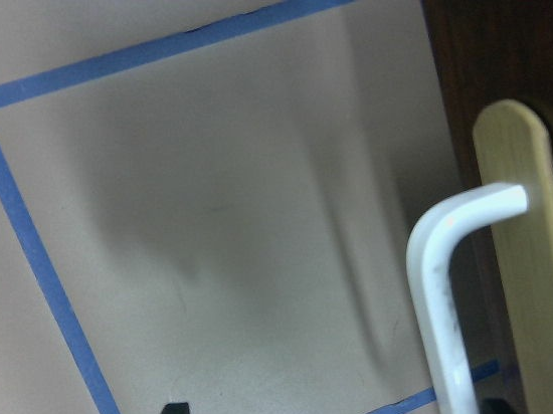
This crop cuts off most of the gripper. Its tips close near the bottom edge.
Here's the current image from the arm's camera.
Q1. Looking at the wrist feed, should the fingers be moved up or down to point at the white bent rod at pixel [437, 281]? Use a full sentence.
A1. In the wrist camera image, pointing straight at the white bent rod at pixel [437, 281] requires the gripper to move up.

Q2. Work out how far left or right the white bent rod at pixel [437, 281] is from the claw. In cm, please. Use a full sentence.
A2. The sideways correction needed to align the end effector with the white bent rod at pixel [437, 281] is 3.5 cm to the right.

